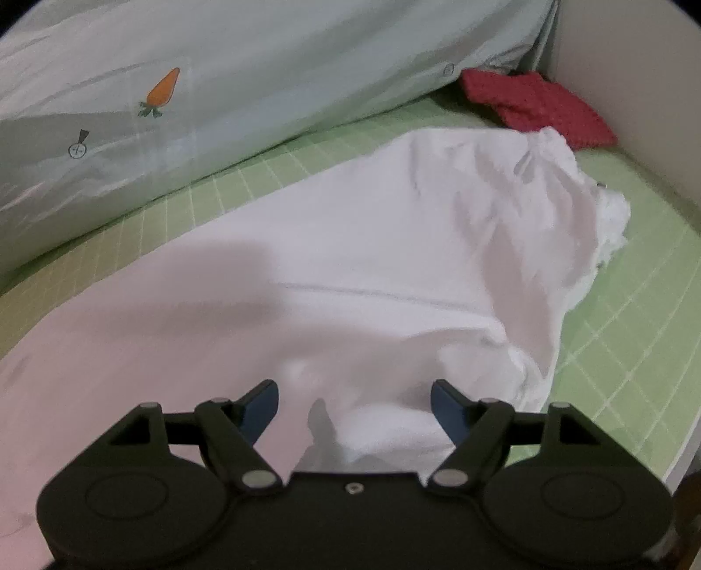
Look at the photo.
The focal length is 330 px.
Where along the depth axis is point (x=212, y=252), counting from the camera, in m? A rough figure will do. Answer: 0.29
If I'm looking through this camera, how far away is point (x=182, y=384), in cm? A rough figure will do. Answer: 21
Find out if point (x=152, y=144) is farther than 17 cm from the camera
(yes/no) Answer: yes
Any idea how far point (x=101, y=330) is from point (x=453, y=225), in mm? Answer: 342
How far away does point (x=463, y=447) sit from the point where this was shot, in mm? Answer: 67
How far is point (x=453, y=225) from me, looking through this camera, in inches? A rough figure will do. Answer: 10
